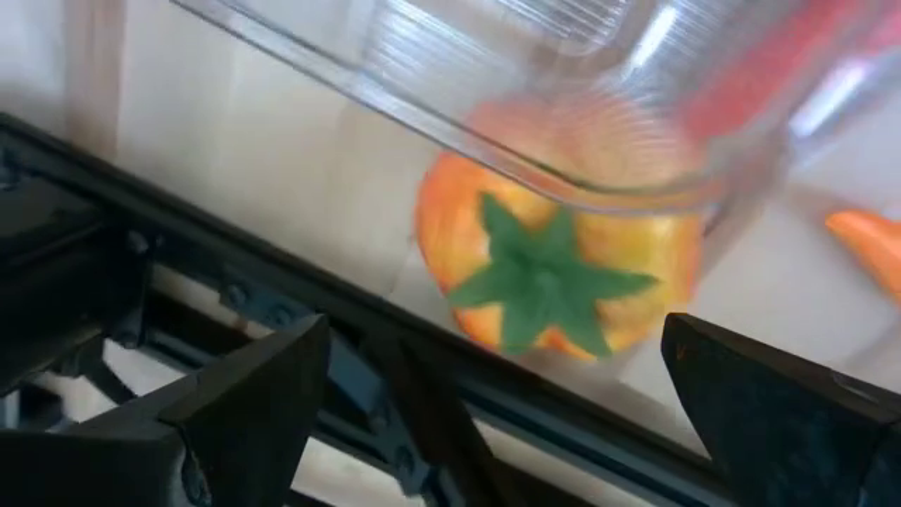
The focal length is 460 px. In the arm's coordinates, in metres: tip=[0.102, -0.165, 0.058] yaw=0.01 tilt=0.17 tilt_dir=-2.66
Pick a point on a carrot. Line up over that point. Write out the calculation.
Carrot: at (867, 233)
Where the gripper would land: (511, 229)
Gap right in the image ≈ 0.118 m
Gap up in the image ≈ 0.008 m
Image right, in the arm's axes = (cos(yaw), sin(yaw)) = (cos(0.01), sin(0.01)) = (1.000, 0.010)
Image up, in the arm's axes = (-sin(yaw), cos(yaw)) = (-0.010, 1.000)
Move = gap right × image right + gap up × image up = 0.118 × (1.000, 0.010) + 0.008 × (-0.010, 1.000) = (0.118, 0.009) m
Target = tip + move = (0.102, -0.165) + (0.118, 0.009) = (0.220, -0.156) m
Length of the move = √(0.118² + 0.009²) = 0.118 m
Lined up to begin with (within 0.02 m)? 0.118 ≥ 0.02, so no
